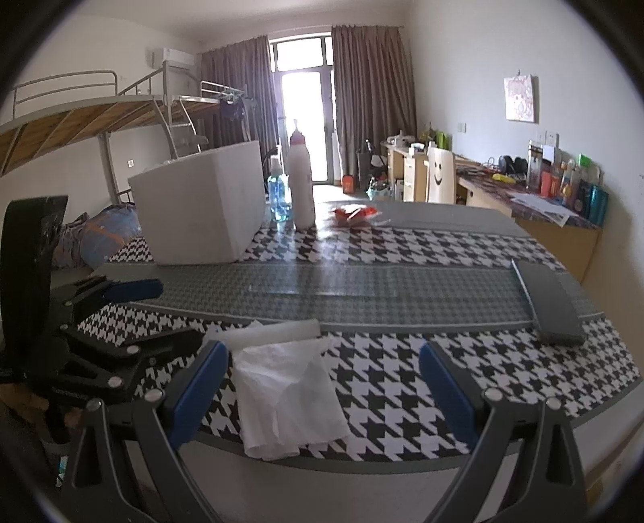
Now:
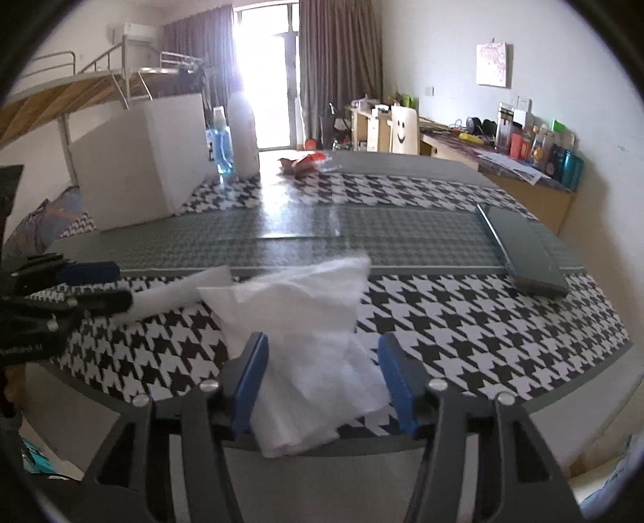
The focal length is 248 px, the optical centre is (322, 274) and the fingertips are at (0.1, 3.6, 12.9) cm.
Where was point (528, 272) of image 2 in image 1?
[551, 325]
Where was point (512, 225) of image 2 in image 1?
[541, 279]
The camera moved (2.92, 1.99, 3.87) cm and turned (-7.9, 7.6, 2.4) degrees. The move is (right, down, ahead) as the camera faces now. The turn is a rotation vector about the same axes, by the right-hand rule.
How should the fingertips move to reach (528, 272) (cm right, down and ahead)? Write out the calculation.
In image 1: (551, 325)
Lens distortion: too large to triangulate
Estimated depth ≈ 16.1 cm
Right of the camera ≈ 18.1 cm
Down from the camera ≈ -0.1 cm
From the fingertips = (right, down, depth) − fingertips = (18.1, -0.1, 16.1) − (0.1, 3.6, 12.9) = (18.0, -3.7, 3.2) cm
Is that point where the fingertips would close? no
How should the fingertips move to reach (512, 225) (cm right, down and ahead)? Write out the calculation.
In image 1: (541, 279)
Lens distortion: too large to triangulate
Estimated depth ≈ 22.6 cm
Right of the camera ≈ 22.6 cm
Down from the camera ≈ -5.9 cm
From the fingertips = (right, down, depth) − fingertips = (22.6, -5.9, 22.6) − (0.1, 3.6, 12.9) = (22.5, -9.5, 9.7) cm
Is that point where the fingertips would close? no
